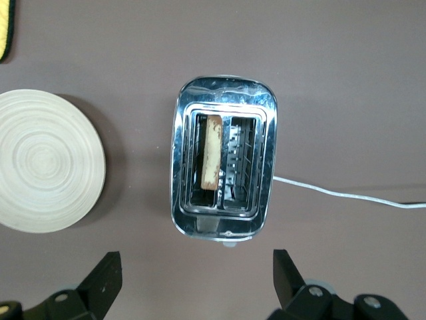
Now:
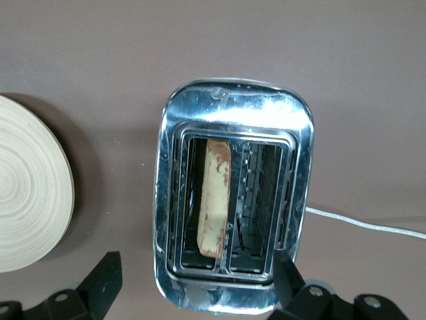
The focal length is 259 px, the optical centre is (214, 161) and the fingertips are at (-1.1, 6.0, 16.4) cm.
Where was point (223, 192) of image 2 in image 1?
[217, 142]
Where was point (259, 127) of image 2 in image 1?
[241, 106]
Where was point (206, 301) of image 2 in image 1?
[208, 229]
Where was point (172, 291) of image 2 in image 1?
[184, 223]
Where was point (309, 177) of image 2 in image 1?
[275, 139]
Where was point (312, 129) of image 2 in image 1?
[276, 107]
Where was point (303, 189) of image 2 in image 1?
[272, 147]
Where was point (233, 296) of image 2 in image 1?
[227, 225]
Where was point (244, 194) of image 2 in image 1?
[235, 162]
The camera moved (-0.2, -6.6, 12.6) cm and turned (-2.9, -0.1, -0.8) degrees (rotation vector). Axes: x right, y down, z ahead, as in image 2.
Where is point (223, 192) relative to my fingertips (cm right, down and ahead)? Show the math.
Same point in image 1: (217, 142)
Lens distortion: small
Corrected for the turn = (217, 142) rotated by (2.9, 0.1, 0.8) degrees = (218, 129)
Parallax in y = 129 − 192 = -63 px
Pixels from centre = 129 − 161 = -32 px
Depth = (focal length × move down − pixels from centre × move ahead) ÷ parallax = (259 × (-6.6) − (-32) × 12.6) ÷ (-63) = (-1709.4 − (-403.2)) ÷ (-63) = -1306.2 ÷ (-63) = 20.7 cm
Right of the camera = (x − centre x) × depth ÷ focal length = (223 − 214) × 20.7 ÷ 259 = 0.7 cm
Down from the camera = (y − centre y) × depth ÷ focal length = (192 − 161) × 20.7 ÷ 259 = 2.5 cm
Offset = (right, down, depth) − fingertips = (0.7, 2.5, 20.7) − (-1.1, 6.0, 16.4) = (1.8, -3.5, 4.3) cm
Would closing now pinch that exact spot? no
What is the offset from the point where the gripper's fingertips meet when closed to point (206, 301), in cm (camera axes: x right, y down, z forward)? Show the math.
Same point in image 1: (208, 229)
Lens distortion: small
Corrected for the turn = (208, 229) rotated by (2.9, 0.1, 0.8) degrees = (208, 215)
Parallax in y = 215 − 301 = -86 px
Pixels from centre = 215 − 161 = 54 px
Depth = (focal length × move down − pixels from centre × move ahead) ÷ parallax = (259 × (-6.6) − 54 × 12.6) ÷ (-86) = (-1709.4 − 680.4) ÷ (-86) = -2389.8 ÷ (-86) = 27.8 cm
Right of the camera ≈ -0.9 cm
Down from the camera ≈ 15.3 cm
Offset = (right, down, depth) − fingertips = (-0.9, 15.3, 27.8) − (-1.1, 6.0, 16.4) = (0.2, 9.3, 11.4) cm
Would closing now pinch that exact spot? no
